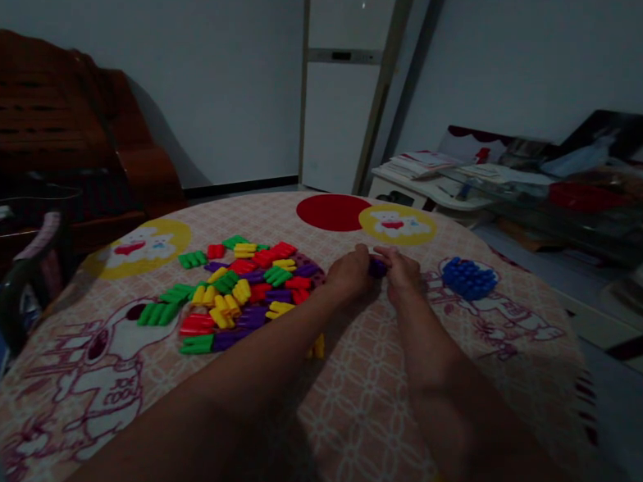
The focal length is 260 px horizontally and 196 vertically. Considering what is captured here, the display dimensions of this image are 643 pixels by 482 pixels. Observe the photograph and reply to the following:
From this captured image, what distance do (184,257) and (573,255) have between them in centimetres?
150.4

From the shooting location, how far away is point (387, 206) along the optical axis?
743 mm

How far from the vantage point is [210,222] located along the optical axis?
60.7 cm

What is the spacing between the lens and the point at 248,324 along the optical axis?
1.244ft

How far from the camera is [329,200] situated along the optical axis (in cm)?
75.2

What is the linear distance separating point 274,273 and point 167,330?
0.186 meters

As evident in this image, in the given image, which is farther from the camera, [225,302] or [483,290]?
[483,290]

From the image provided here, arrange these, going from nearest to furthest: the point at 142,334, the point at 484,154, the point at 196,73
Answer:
the point at 142,334, the point at 484,154, the point at 196,73

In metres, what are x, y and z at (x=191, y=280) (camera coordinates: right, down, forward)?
(-0.227, 0.092, 0.452)

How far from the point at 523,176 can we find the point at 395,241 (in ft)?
2.671

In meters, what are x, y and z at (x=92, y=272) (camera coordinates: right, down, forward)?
(-0.415, 0.075, 0.466)

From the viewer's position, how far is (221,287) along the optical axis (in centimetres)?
41.8

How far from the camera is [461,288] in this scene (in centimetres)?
45.1

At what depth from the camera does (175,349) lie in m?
0.343

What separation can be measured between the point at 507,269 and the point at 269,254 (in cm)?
47.5

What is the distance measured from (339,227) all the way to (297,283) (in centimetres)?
25.6

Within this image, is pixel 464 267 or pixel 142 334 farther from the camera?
pixel 464 267

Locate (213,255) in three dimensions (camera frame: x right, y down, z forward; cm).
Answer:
(-21.0, 3.6, 50.3)

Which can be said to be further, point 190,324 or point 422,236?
point 422,236

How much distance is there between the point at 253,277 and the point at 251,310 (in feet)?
0.248

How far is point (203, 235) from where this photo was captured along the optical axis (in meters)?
0.565

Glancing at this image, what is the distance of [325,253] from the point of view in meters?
0.544

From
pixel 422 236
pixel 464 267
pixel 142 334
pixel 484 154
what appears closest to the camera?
pixel 142 334
